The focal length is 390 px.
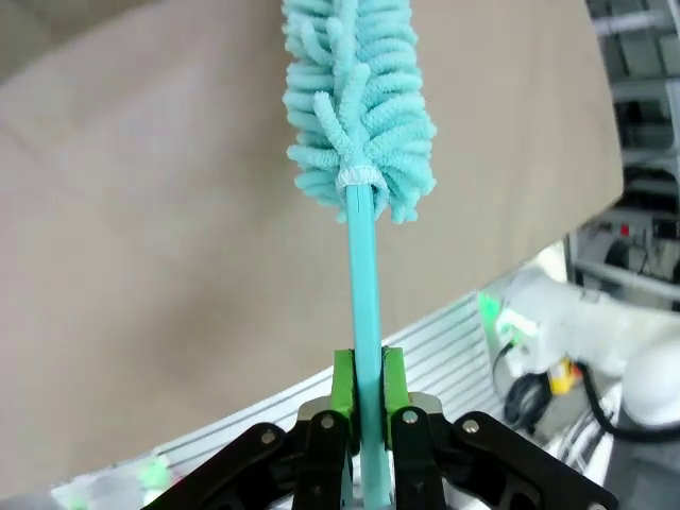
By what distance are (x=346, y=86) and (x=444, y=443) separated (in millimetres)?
122

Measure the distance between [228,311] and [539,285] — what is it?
53.1 cm

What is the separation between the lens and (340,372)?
12.9 cm

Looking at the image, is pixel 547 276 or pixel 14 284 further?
pixel 547 276

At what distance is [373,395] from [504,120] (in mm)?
417

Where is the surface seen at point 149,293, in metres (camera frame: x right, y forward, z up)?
(-0.181, 0.327, -0.030)

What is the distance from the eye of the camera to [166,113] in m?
0.299

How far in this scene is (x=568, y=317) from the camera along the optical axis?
551mm

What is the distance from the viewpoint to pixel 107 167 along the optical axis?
29.0 cm

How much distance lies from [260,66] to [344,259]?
0.207 metres

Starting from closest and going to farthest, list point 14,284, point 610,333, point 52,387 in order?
point 14,284
point 52,387
point 610,333

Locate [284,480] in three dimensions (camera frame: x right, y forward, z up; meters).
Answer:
(-0.017, 0.098, -0.063)

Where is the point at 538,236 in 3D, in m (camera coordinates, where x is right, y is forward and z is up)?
(0.268, 0.488, 0.034)

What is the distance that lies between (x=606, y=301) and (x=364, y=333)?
56.7 cm

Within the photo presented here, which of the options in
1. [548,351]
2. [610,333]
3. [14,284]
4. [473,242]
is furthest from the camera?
[548,351]

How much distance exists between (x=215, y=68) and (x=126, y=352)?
0.280m

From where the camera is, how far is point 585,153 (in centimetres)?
50.0

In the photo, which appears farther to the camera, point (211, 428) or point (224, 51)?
point (211, 428)

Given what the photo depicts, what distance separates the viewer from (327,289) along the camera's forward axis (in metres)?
0.391

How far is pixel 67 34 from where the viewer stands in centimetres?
24.3

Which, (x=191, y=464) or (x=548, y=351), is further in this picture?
(x=548, y=351)

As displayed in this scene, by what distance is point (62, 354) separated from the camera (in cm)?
30.2

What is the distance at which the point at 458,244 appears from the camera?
0.439 m
